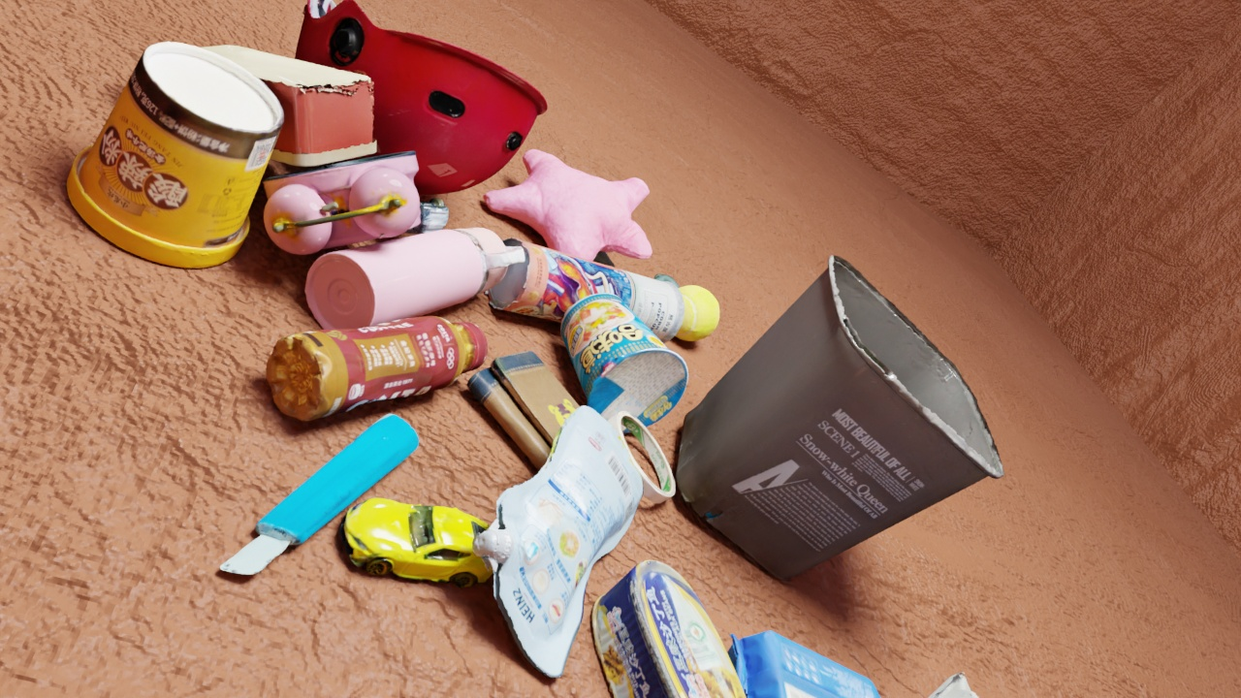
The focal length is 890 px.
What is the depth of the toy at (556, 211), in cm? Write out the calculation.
Opposite edges: (482, 199), (652, 247)
Actual size parallel to the image plane: about 19.7 cm
Size in pixels = sqrt((652 - 482)^2 + (247 - 199)^2) = 177 px
Distance = focal length * actual size / size in pixels = 890 * 19.7 / 177 = 99.1 cm
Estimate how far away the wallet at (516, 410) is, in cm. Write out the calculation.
Opposite edges: (472, 375), (545, 461)
Actual size parallel to the image plane: about 9.3 cm
Size in pixels = sqrt((545 - 472)^2 + (461 - 375)^2) = 113 px
Distance = focal length * actual size / size in pixels = 890 * 9.3 / 113 = 73.2 cm
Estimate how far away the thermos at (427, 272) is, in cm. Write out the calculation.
Opposite edges: (305, 298), (522, 253)
Actual size parallel to the image plane: about 18.3 cm
Size in pixels = sqrt((522 - 305)^2 + (298 - 253)^2) = 222 px
Distance = focal length * actual size / size in pixels = 890 * 18.3 / 222 = 73.4 cm
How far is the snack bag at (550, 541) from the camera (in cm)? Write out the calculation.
Opposite edges: (611, 423), (513, 638)
Actual size parallel to the image plane: about 16.5 cm
Size in pixels = sqrt((611 - 513)^2 + (638 - 423)^2) = 236 px
Distance = focal length * actual size / size in pixels = 890 * 16.5 / 236 = 62.2 cm
